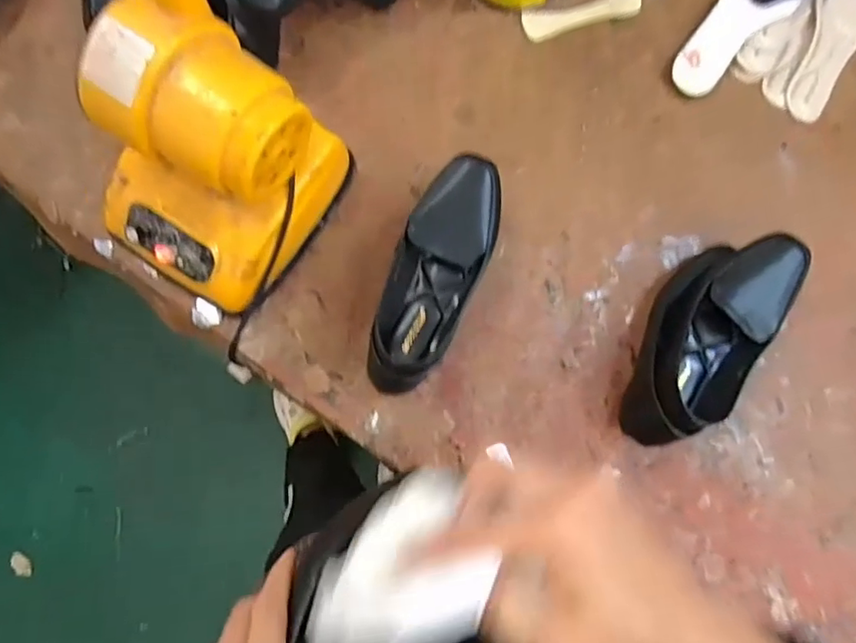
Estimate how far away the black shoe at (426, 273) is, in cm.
59.1
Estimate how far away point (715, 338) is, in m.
0.556
